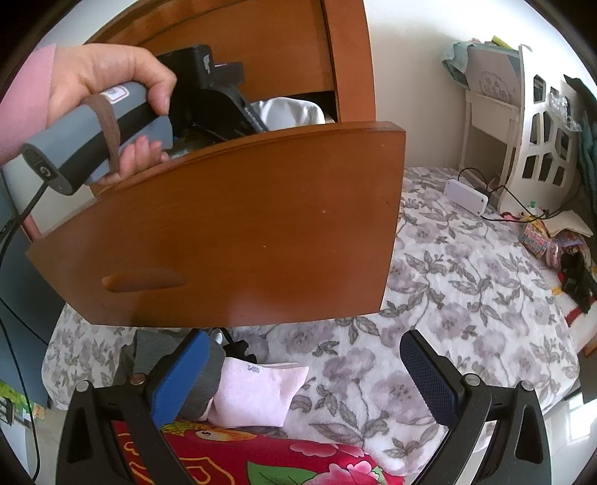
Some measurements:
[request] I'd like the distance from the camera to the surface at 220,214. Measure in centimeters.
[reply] 11.0 centimeters
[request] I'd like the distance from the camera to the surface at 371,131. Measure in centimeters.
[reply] 8.1 centimeters
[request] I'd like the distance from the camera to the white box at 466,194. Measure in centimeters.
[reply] 42.3 centimeters
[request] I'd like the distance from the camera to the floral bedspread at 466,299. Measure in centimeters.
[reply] 29.4 centimeters
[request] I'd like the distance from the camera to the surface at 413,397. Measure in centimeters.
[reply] 22.0 centimeters
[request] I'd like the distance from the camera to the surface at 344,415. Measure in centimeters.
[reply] 22.2 centimeters
